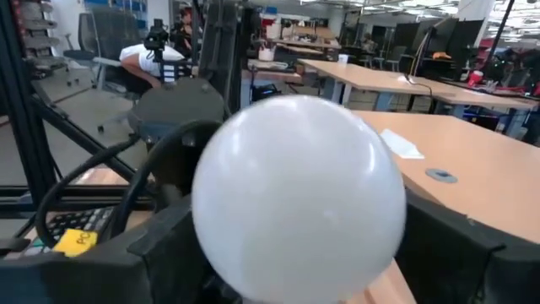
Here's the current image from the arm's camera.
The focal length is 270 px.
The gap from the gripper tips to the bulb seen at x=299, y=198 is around 39 millimetres.
